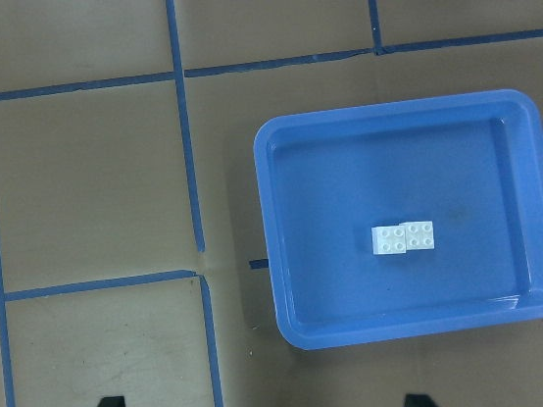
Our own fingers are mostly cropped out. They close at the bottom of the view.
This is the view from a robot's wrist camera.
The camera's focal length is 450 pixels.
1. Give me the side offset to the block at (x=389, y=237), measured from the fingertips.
From here, 16.8 centimetres to the right.
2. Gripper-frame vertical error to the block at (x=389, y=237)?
Approximately 1.8 centimetres up.
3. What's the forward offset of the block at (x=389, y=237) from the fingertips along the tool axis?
About 36.3 centimetres along the axis.
